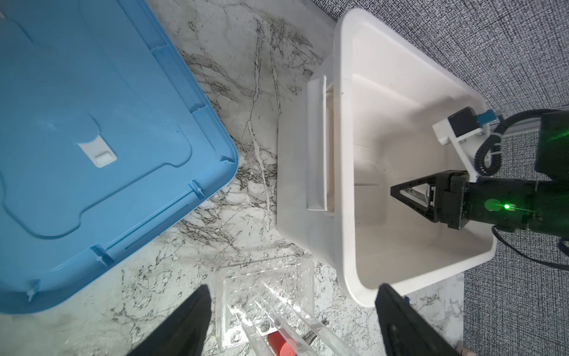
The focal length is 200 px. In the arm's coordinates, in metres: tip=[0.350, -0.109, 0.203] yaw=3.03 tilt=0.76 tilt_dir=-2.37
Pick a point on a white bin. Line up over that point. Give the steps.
White bin: at (358, 142)
Where the gripper would land: (212, 237)
Gap right in the image ~ 0.274 m
Gap up in the image ~ 0.155 m
Image right, in the arm's axes = (cos(yaw), sin(yaw)) = (cos(3.03), sin(3.03)) = (-0.994, 0.111)
Image up, in the arm's axes = (-sin(yaw), cos(yaw)) = (-0.111, -0.994)
Move = gap right * image right + gap up * image up = 0.274 * (-0.994, 0.111) + 0.155 * (-0.111, -0.994) = (-0.290, -0.124) m
Goal = tip + move = (0.350, -0.109) + (-0.290, -0.124) = (0.060, -0.233) m
Distance to move = sqrt((-0.290)**2 + (-0.124)**2) = 0.315 m
Lined up before the move (within 0.02 m)? 0.315 >= 0.02, so no
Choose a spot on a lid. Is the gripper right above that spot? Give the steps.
Lid: at (117, 147)
Where the gripper would land: (212, 237)
Gap right in the image ~ -0.099 m
Gap up in the image ~ 0.098 m
Image right, in the arm's axes = (cos(yaw), sin(yaw)) = (cos(3.03), sin(3.03)) = (-0.994, 0.111)
Image up, in the arm's axes = (-sin(yaw), cos(yaw)) = (-0.111, -0.994)
Move = gap right * image right + gap up * image up = -0.099 * (-0.994, 0.111) + 0.098 * (-0.111, -0.994) = (0.088, -0.108) m
Goal = tip + move = (0.350, -0.109) + (0.088, -0.108) = (0.438, -0.217) m
Distance to move = sqrt(0.088**2 + (-0.108)**2) = 0.139 m
Lined up (within 0.02 m)? 0.139 >= 0.02, so no
